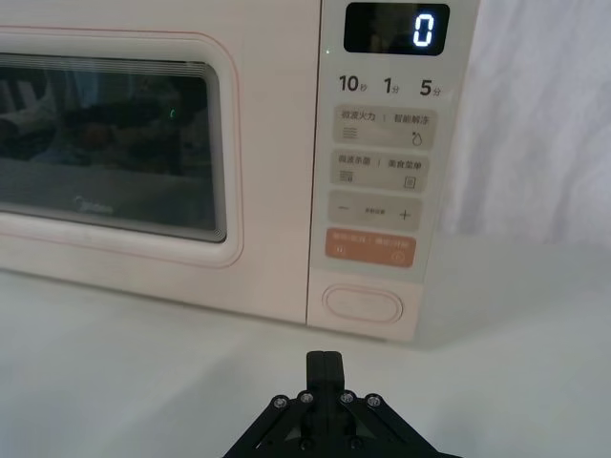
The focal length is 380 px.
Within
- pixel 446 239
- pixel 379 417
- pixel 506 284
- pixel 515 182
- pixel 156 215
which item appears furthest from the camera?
pixel 515 182

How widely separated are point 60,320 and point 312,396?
0.26 m

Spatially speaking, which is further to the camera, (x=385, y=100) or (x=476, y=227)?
(x=476, y=227)

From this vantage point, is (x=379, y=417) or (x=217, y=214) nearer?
(x=379, y=417)

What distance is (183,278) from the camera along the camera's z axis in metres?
0.30

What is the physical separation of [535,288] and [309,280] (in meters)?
0.25

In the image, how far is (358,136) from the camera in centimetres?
22.0

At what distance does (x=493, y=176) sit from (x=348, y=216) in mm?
381

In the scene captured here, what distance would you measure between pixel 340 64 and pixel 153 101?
127 millimetres

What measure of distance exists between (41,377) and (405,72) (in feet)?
0.98

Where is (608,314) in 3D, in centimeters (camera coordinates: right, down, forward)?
(28.0, 7.7, 34.3)

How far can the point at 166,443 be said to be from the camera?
0.21 m

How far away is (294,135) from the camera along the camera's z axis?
22.9 cm

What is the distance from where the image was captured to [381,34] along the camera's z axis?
196 millimetres

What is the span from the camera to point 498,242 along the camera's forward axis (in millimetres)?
466

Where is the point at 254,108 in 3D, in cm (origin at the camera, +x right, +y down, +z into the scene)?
(-3.1, -7.5, 22.9)

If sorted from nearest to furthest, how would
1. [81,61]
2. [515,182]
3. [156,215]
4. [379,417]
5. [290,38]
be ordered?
[379,417] → [290,38] → [81,61] → [156,215] → [515,182]

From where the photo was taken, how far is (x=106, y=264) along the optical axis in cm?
31.4

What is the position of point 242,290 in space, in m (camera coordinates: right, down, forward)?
(-0.048, 0.046, 0.290)

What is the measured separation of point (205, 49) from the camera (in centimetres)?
22.1

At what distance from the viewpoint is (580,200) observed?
20.17 inches

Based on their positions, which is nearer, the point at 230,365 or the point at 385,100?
the point at 385,100

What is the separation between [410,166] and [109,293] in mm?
279
